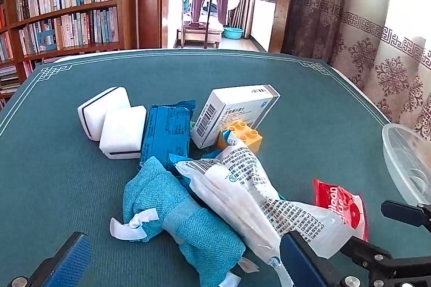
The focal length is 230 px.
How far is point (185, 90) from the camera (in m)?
0.358
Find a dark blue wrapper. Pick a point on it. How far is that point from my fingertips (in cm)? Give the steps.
Where the fingertips would meet: at (187, 226), depth ≈ 13.1 cm
Dark blue wrapper: at (167, 136), depth ≈ 22.9 cm
Ahead = object depth - fingertip depth = 22.9 - 13.1 = 9.8 cm
Right of the fingertips ≈ -2.0 cm
Down from the fingertips ≈ -6.6 cm
Distance = sqrt(ahead^2 + right^2 + down^2) = sqrt(9.8^2 + (-2.0)^2 + (-6.6)^2) = 12.0 cm
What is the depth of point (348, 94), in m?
0.414
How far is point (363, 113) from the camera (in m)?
0.363
